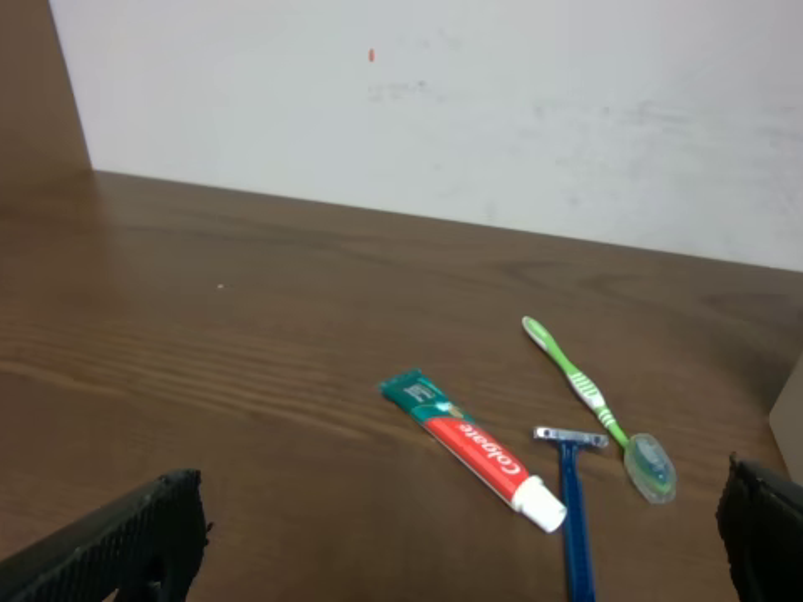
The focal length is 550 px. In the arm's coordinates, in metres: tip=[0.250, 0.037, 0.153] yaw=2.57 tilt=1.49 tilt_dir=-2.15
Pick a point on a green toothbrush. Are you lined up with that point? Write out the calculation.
Green toothbrush: at (646, 460)
Where the gripper would land if lowered vertically: below the picture
Offset right in the picture ≈ 0.131 m
Offset up in the picture ≈ 0.158 m
Picture right, in the arm's axes = (cos(yaw), sin(yaw)) = (cos(2.57), sin(2.57)) = (-0.841, 0.541)
Picture up, in the arm's axes = (-sin(yaw), cos(yaw)) = (-0.541, -0.841)
Move = offset right × picture right + offset up × picture up = 0.131 × (-0.841, 0.541) + 0.158 × (-0.541, -0.841) = (-0.196, -0.062) m
Target = tip + move = (0.250, 0.037) + (-0.196, -0.062) = (0.054, -0.025) m
Distance to move = √((-0.196)² + (-0.062)²) = 0.206 m
Lined up (within 0.02 m)? 0.206 ≥ 0.02, so no
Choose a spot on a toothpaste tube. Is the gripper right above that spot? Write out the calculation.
Toothpaste tube: at (409, 390)
Where the gripper would land if lowered vertically: below the picture
Offset right in the picture ≈ -0.010 m
Offset up in the picture ≈ 0.210 m
Picture right, in the arm's axes = (cos(yaw), sin(yaw)) = (cos(2.57), sin(2.57)) = (-0.841, 0.541)
Picture up, in the arm's axes = (-sin(yaw), cos(yaw)) = (-0.541, -0.841)
Move = offset right × picture right + offset up × picture up = -0.010 × (-0.841, 0.541) + 0.210 × (-0.541, -0.841) = (-0.105, -0.182) m
Target = tip + move = (0.250, 0.037) + (-0.105, -0.182) = (0.145, -0.145) m
Distance to move = √((-0.105)² + (-0.182)²) = 0.210 m
Lined up (within 0.02 m)? 0.210 ≥ 0.02, so no
